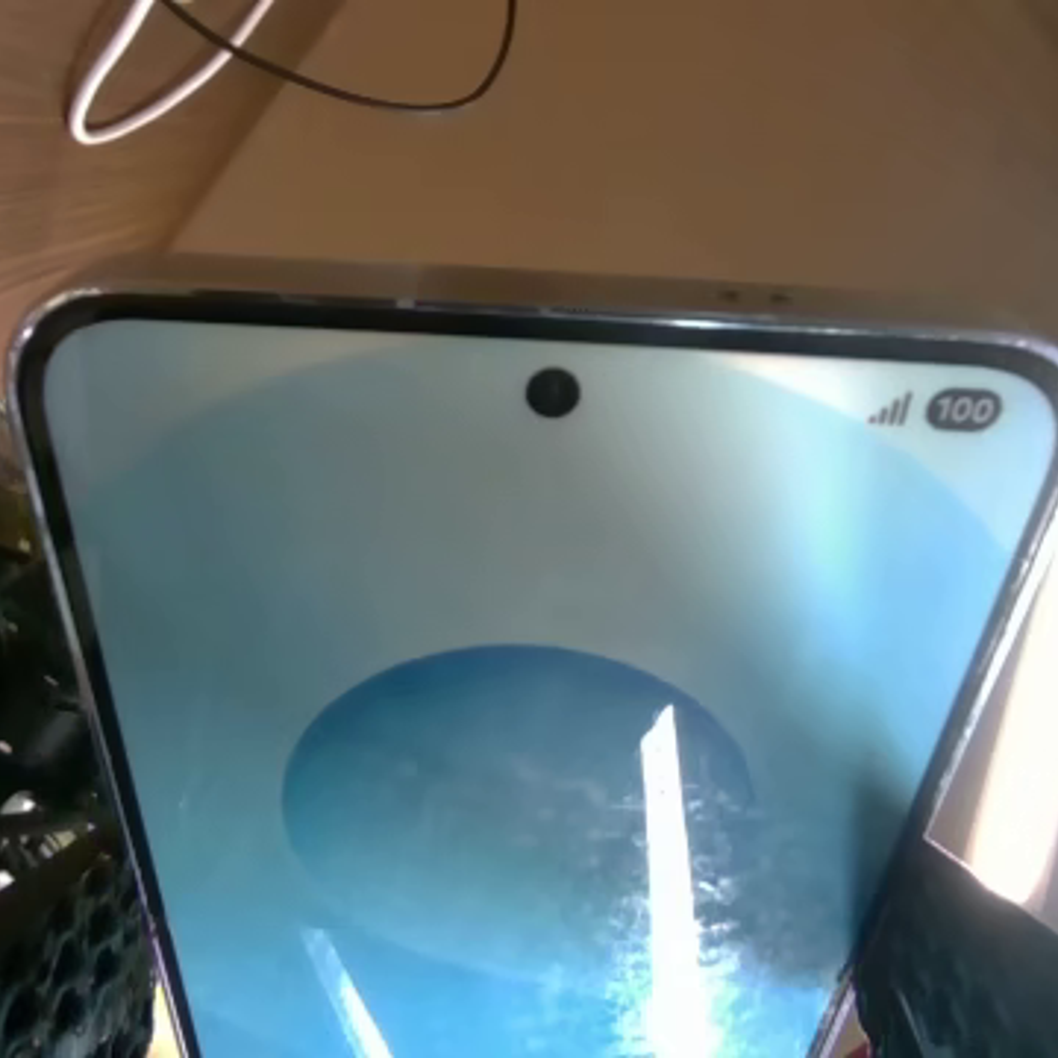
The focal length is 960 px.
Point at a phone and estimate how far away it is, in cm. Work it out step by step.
Location: (542, 553)
Edge pixels: (77, 659), (997, 659)
Size in the image = 997 - 77 = 920 px
Actual size ≈ 7.2 cm
Distance from the camera = focal length × actual size / size in the image = 960 × 7.2 / 920 = 7.5 cm
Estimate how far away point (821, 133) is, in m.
0.837
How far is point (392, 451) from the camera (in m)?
0.065
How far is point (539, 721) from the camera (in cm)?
7.7
